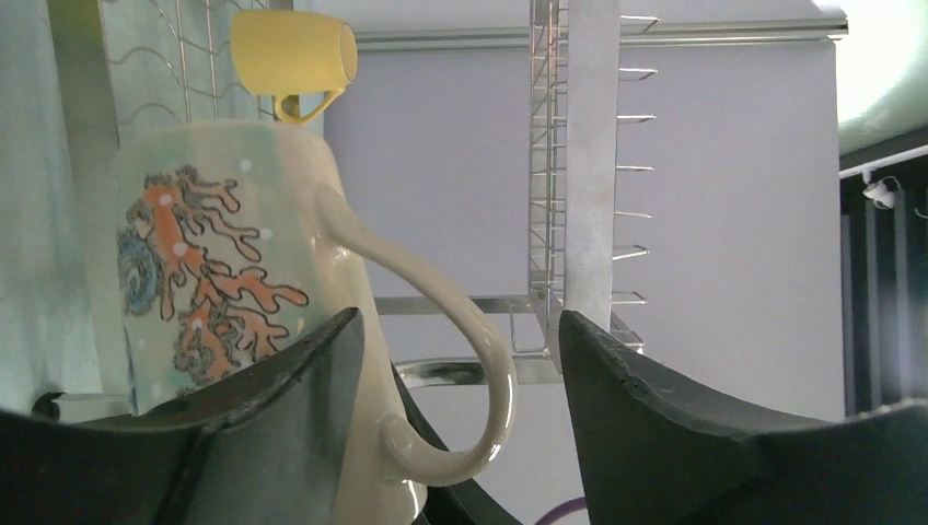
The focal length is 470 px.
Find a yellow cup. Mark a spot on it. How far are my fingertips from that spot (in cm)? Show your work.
Where the fingertips would meet: at (461, 320), depth ≈ 14.9 cm
Yellow cup: at (294, 48), depth ≈ 44.8 cm
Forward = object depth - fingertip depth = 44.8 - 14.9 = 29.9 cm
Right of the fingertips ≈ -16.3 cm
Down from the fingertips ≈ -22.4 cm
Distance = sqrt(forward^2 + right^2 + down^2) = sqrt(29.9^2 + (-16.3)^2 + (-22.4)^2) = 40.8 cm
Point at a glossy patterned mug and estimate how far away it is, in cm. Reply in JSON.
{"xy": [243, 235], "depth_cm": 13.7}
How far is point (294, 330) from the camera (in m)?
0.14
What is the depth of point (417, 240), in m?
0.87
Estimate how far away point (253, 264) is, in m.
0.14
